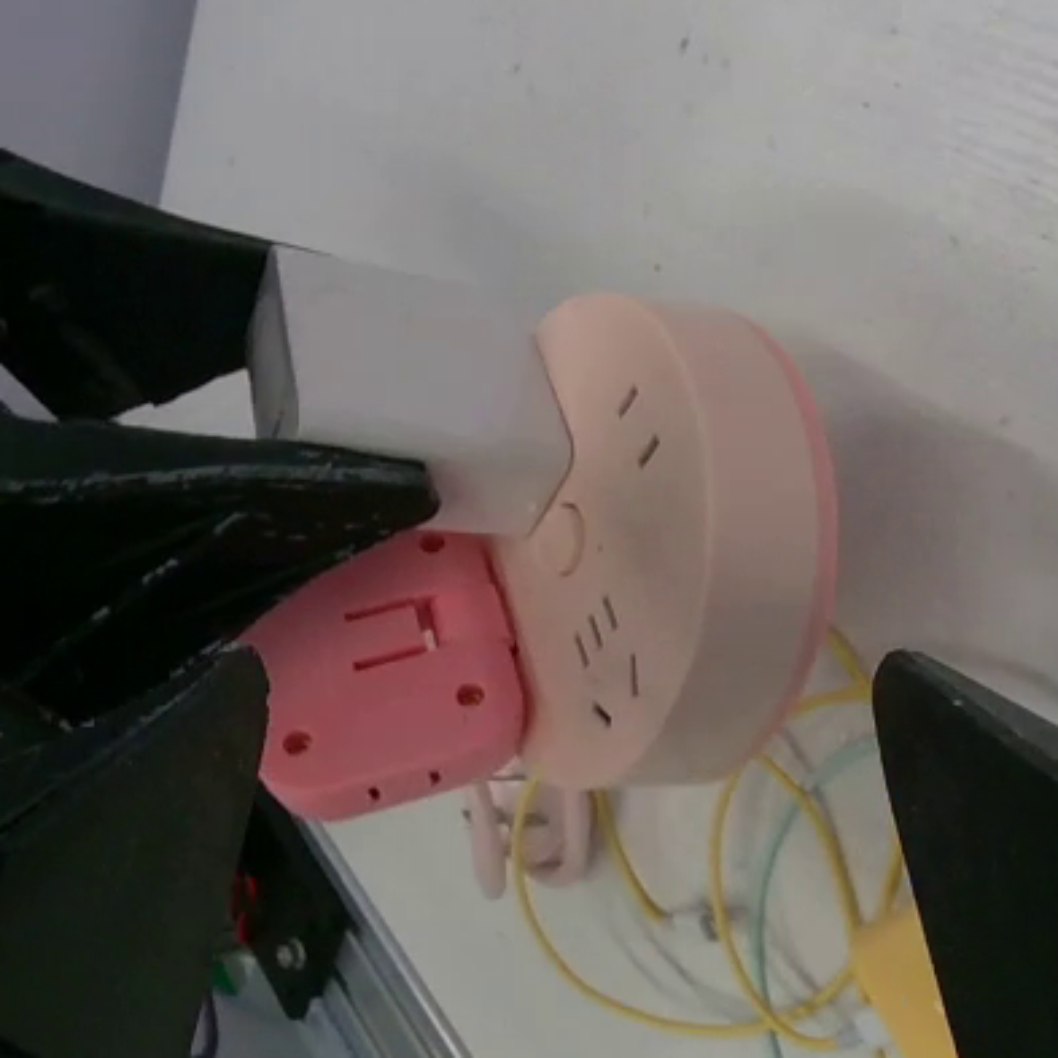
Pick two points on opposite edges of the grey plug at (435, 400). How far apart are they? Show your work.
Physical span ≈ 6.5 cm
Edge pixels: (249, 354), (567, 434)
Apparent span = √((567 - 249)² + (434 - 354)²) = 328 px
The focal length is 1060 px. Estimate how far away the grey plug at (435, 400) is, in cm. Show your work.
Distance from the camera = focal length · physical span / apparent span = 1060 · 6.5 / 328 = 21.0 cm
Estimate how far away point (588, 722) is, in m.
0.199
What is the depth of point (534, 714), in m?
0.216
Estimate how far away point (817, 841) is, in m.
0.278
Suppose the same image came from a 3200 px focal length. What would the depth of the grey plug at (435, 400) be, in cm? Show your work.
Distance from the camera = focal length · physical span / apparent span = 3200 · 6.5 / 328 = 63.4 cm
